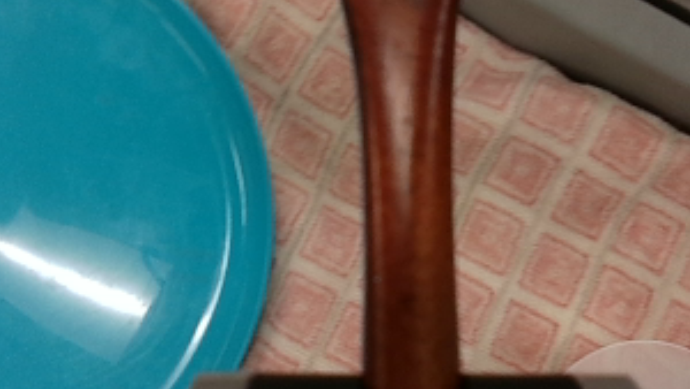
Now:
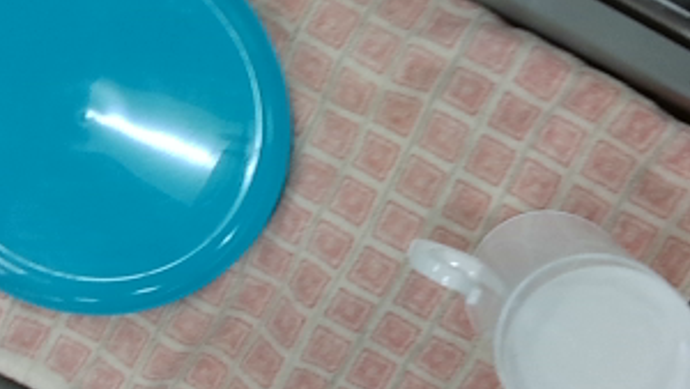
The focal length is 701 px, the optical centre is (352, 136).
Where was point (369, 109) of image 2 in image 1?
hidden
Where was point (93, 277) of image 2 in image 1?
out of view
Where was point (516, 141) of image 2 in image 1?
[589, 241]
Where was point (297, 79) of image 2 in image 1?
[283, 162]
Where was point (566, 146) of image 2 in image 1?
[658, 245]
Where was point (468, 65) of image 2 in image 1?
[523, 135]
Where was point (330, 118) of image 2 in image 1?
[329, 217]
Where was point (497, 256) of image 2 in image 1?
out of view
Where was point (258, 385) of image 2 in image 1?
out of view
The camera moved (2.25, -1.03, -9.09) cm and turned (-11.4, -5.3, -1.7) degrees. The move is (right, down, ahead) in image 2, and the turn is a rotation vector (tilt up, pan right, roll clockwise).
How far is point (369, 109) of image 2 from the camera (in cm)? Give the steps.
In image 1: hidden, so can't triangulate
Estimated depth ≈ 30.5 cm
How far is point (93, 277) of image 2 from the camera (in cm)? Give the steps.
In image 1: out of view, so can't triangulate
Estimated depth ≈ 31.3 cm
